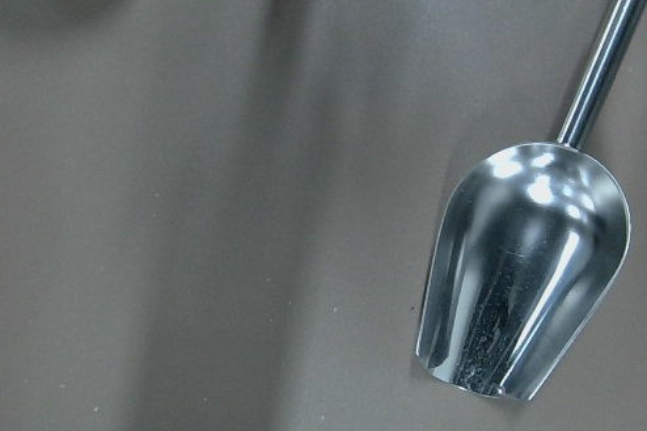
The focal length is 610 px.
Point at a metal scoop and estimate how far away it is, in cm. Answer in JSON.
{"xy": [533, 231], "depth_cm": 33.4}
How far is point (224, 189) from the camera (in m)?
0.359
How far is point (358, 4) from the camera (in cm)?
36.0
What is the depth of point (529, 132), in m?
0.360
